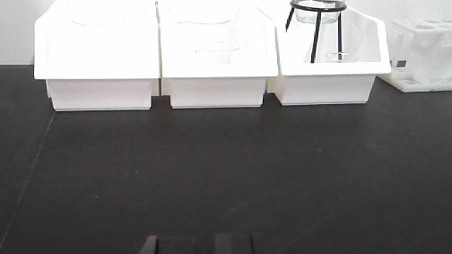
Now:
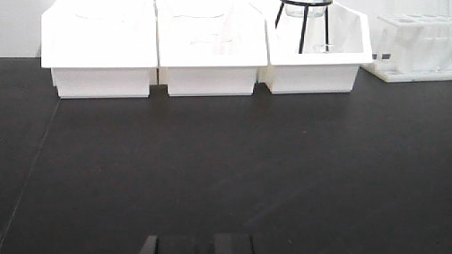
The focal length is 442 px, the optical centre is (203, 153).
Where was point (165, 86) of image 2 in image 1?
[168, 97]
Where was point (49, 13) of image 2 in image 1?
[44, 19]
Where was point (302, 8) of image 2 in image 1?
[314, 14]
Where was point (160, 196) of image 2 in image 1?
[163, 226]
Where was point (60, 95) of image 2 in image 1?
[55, 108]
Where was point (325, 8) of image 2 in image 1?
[338, 14]
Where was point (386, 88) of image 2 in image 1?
[404, 98]
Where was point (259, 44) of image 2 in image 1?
[269, 52]
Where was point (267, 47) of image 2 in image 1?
[277, 55]
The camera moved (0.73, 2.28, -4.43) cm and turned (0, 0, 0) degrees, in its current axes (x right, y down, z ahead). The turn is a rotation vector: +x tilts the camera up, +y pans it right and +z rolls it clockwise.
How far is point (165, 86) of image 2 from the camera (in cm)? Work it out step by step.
Same point in image 1: (168, 97)
Lens distortion: small
Corrected for the turn = (168, 97) rotated by (0, 0, 0) degrees = (168, 97)
Disparity in y = 97 - 86 = 11 px
Pixels from centre = 97 - 153 = -56 px
Depth = (focal length * move down - pixels from centre * move ahead) / disparity = (442 * 2.28 - (-56) * (-4.43)) / 11 = (1007.76 - 248.08) / 11 = 759.68 / 11 = 69.1 cm
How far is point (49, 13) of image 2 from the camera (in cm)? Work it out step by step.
Same point in image 1: (44, 19)
Lens distortion: small
Corrected for the turn = (44, 19) rotated by (0, 0, 0) degrees = (44, 19)
Disparity in y = 19 - 13 = 6 px, too small to triangulate
Depth by eye ~ 62.2 cm
